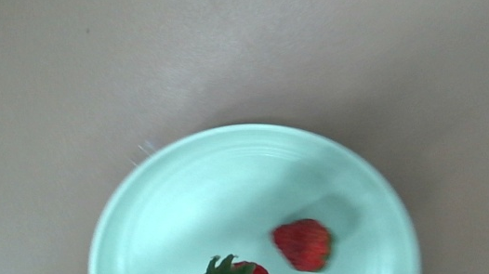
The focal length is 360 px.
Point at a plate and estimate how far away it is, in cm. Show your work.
Location: (210, 197)
Edge pixels: (96, 229), (414, 235)
Apparent size = √((414 - 96)² + (235 - 229)²) = 318 px
True size ≈ 18.5 cm
Distance = focal length × true size / apparent size = 360 × 18.5 / 318 = 20.9 cm
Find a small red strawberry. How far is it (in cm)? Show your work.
Location: (303, 241)
Edge pixels: (290, 224), (324, 264)
Apparent size = √((324 - 290)² + (264 - 224)²) = 52 px
True size ≈ 3.1 cm
Distance = focal length × true size / apparent size = 360 × 3.1 / 52 = 21.5 cm
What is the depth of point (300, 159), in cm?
21.4
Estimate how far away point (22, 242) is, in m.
0.230
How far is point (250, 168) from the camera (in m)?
0.219
